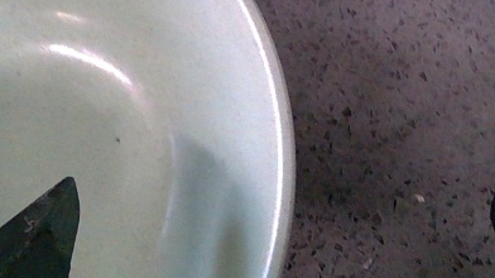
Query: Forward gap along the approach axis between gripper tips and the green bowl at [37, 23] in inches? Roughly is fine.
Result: 2 in
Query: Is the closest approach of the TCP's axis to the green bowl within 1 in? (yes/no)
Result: No
